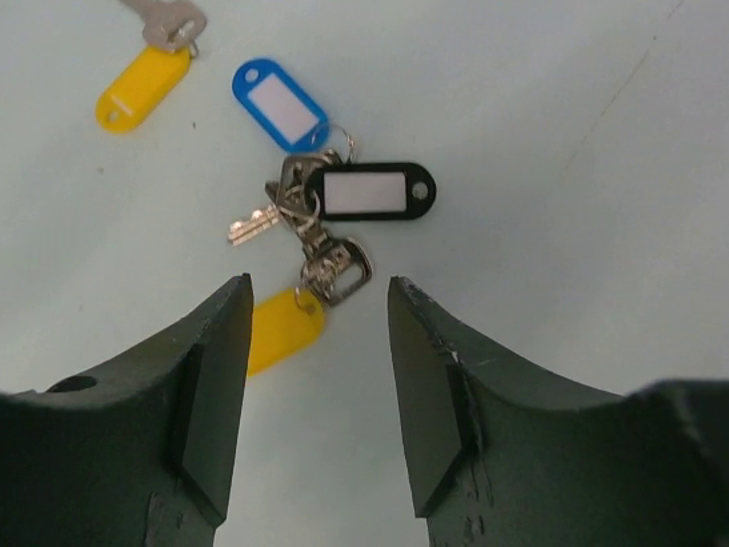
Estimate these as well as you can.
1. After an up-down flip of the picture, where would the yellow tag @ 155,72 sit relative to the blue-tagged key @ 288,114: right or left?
left
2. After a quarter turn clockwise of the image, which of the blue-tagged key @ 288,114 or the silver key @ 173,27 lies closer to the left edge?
the blue-tagged key
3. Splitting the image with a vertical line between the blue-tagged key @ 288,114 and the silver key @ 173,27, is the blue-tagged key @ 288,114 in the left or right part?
right
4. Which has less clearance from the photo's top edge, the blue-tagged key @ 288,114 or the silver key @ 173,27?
the silver key
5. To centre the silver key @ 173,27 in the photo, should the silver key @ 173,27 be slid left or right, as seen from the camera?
right
